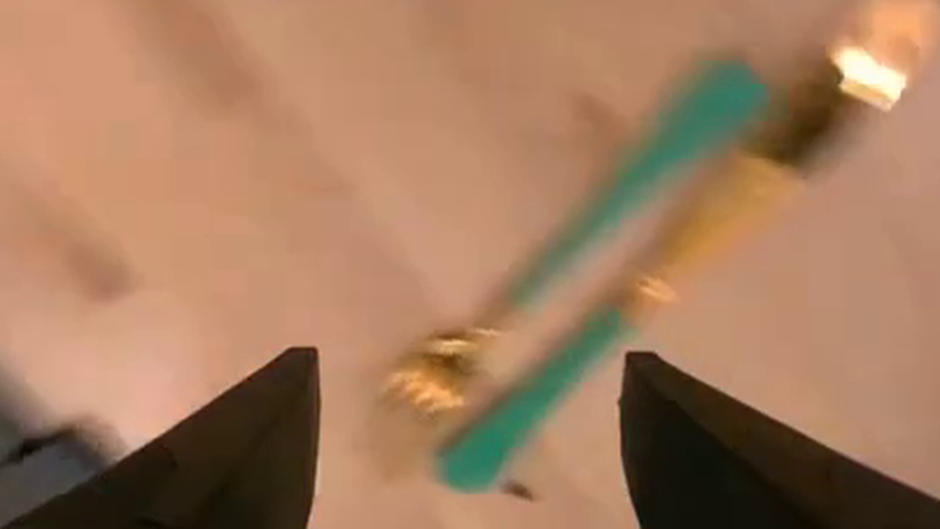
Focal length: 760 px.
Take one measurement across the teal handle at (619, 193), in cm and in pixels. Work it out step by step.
Physical size ≈ 10.0 cm
Edge pixels: (504, 301), (752, 71)
Apparent size = √((752 − 504)² + (301 − 71)²) = 338 px
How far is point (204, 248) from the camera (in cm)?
26.2
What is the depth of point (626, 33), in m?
0.199
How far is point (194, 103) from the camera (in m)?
0.234
